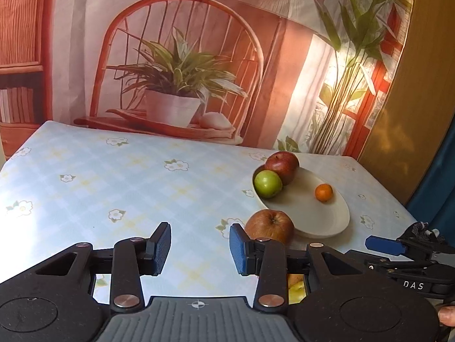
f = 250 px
Would the cream plate at 315,220 be on the left or right hand side of a person looking over the camera's shoulder?
[a] left
[b] right
[b]

Would the small orange mandarin at 322,191 get closer to the centre if the camera's view shifted left?
[a] yes
[b] no
[b]

